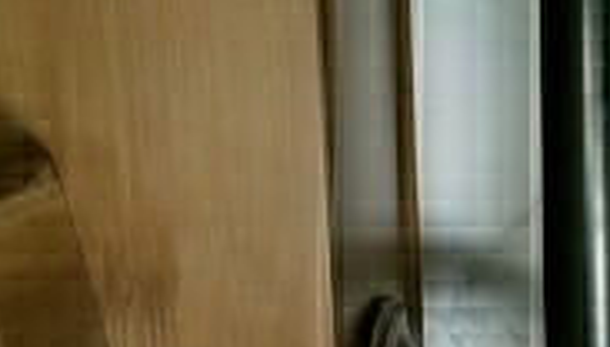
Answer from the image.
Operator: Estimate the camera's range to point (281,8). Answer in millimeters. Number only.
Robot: 166
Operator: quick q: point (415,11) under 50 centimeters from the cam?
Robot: yes
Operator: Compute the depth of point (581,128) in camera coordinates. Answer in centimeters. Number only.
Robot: 20.4
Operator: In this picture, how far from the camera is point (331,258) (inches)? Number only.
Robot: 6.8
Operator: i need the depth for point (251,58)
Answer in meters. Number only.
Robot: 0.169
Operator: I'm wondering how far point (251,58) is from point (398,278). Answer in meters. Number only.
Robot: 0.111
